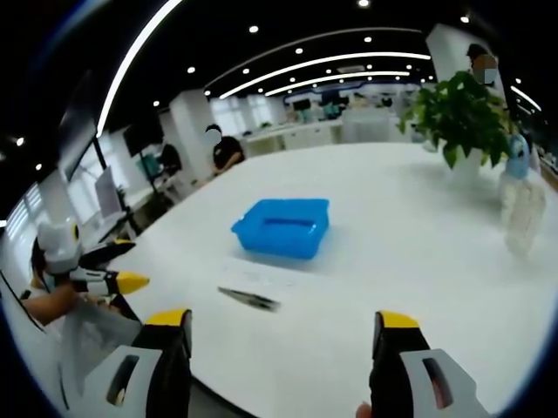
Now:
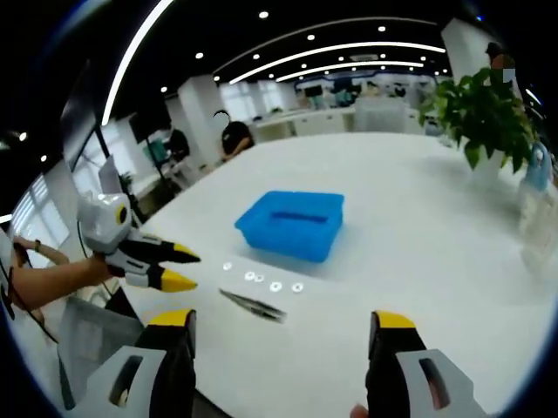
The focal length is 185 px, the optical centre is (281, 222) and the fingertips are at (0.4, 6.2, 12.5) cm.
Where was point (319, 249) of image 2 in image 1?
[308, 248]
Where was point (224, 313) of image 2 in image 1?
[222, 308]
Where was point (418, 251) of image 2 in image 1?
[401, 246]
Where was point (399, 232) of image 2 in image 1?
[383, 230]
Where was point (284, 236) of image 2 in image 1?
[276, 236]
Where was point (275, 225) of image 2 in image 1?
[267, 230]
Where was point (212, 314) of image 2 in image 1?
[210, 309]
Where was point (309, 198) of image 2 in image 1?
[298, 205]
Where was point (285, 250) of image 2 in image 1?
[277, 250]
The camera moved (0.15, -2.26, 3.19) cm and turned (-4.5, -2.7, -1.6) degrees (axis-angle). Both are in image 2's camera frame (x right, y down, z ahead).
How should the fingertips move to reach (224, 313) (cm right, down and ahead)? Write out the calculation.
Same point in image 1: (222, 308)
Lens distortion: too large to triangulate
Depth: about 24.3 cm
Right of the camera: about -8.5 cm
Down from the camera: about 13.8 cm
From the fingertips = (right, down, depth) - fingertips = (-8.5, 13.8, 24.3) - (0.4, 6.2, 12.5) = (-8.9, 7.6, 11.8) cm
Between the fingers? no
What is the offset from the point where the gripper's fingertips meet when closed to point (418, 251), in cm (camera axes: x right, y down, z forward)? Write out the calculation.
Same point in image 1: (401, 246)
Lens distortion: too large to triangulate
Depth: about 23.3 cm
Right of the camera: about 21.8 cm
Down from the camera: about 4.6 cm
From the fingertips = (right, down, depth) - fingertips = (21.8, 4.6, 23.3) - (0.4, 6.2, 12.5) = (21.4, -1.6, 10.8) cm
Between the fingers? no
